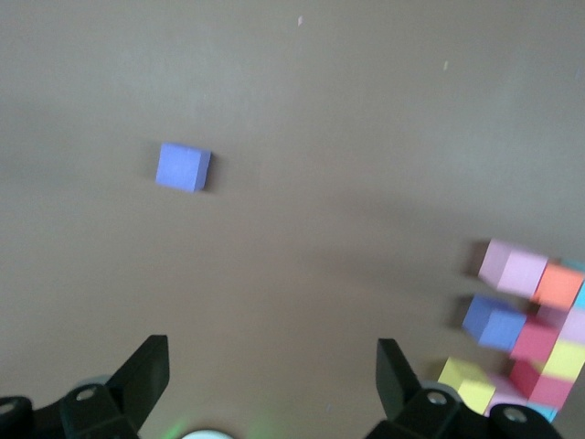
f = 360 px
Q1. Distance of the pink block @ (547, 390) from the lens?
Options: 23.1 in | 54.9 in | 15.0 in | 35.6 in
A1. 23.1 in

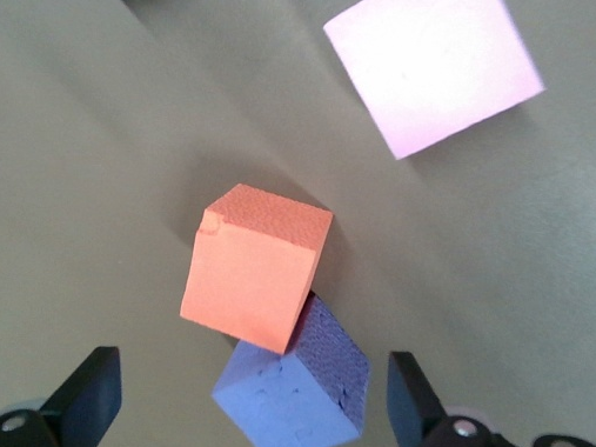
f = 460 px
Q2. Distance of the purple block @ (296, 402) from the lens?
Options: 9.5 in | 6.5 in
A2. 9.5 in

